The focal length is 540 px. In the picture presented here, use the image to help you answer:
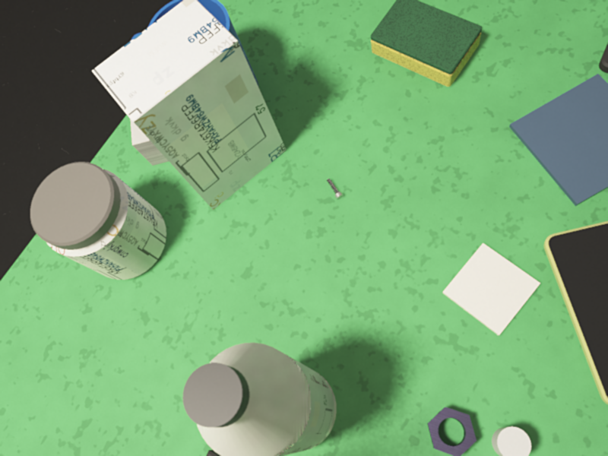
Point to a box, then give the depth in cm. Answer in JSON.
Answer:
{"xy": [195, 100], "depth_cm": 40.4}

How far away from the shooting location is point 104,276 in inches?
20.92

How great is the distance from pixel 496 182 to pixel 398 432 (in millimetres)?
235

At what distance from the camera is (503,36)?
0.54m

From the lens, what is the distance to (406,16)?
539 mm

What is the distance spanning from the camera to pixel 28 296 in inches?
21.23

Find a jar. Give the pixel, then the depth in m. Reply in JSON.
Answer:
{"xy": [98, 221], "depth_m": 0.433}

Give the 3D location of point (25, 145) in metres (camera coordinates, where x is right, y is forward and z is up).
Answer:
(-0.781, 1.524, 0.231)

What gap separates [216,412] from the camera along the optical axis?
0.26 metres

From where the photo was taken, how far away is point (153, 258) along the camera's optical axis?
1.684 feet

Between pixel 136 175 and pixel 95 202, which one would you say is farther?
pixel 136 175

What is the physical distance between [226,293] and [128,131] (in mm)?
219

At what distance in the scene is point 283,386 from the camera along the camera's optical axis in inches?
11.95

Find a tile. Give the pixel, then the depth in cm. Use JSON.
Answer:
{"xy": [491, 289], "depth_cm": 45.7}

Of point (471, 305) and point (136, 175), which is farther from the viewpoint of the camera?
point (136, 175)

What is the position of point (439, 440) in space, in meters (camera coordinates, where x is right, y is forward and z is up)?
(0.103, 0.413, -0.161)

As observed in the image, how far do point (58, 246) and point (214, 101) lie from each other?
0.563 ft

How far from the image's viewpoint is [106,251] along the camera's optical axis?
1.496 feet

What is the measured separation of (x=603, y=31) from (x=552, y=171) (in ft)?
0.53

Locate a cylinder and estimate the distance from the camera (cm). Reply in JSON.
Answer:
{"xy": [511, 441], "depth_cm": 39.4}

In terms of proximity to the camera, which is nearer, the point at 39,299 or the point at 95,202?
the point at 95,202
